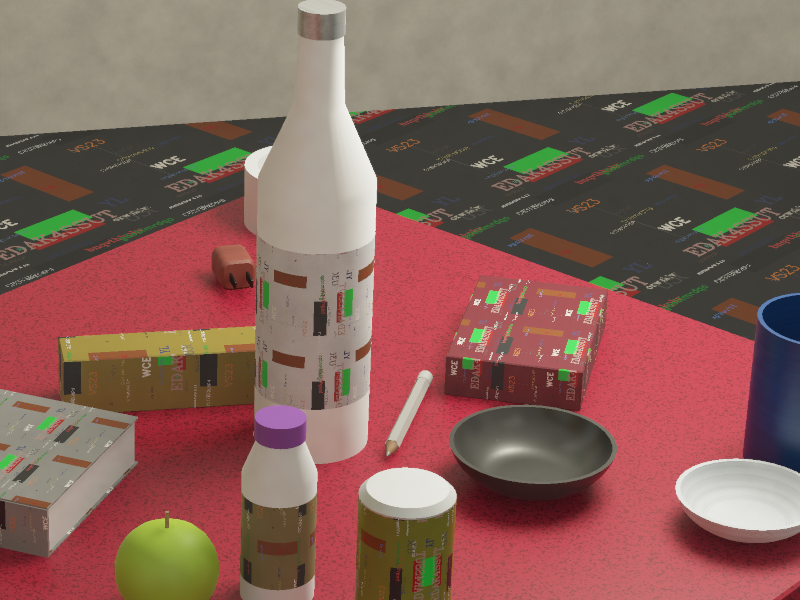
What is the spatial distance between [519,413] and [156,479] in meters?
0.245

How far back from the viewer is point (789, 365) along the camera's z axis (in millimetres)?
1674

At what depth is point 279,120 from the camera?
431.6 cm

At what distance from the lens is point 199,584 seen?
150.5 centimetres

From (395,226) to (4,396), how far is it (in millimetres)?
463

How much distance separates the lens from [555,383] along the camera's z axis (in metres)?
1.787

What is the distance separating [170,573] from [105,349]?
0.296m

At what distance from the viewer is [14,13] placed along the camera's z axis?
162.45 inches

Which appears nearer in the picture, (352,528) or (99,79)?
(352,528)

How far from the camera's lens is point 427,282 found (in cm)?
197.7

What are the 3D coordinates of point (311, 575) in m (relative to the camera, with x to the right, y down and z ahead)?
(-0.052, 0.163, 1.547)

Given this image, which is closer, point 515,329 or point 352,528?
point 352,528

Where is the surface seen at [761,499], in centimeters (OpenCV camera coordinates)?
(23.2, 12.8, 167.8)

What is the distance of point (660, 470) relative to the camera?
171.9 cm

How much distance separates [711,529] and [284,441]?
0.292 metres

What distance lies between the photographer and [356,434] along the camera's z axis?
171.7 cm

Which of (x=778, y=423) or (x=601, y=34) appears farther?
(x=601, y=34)
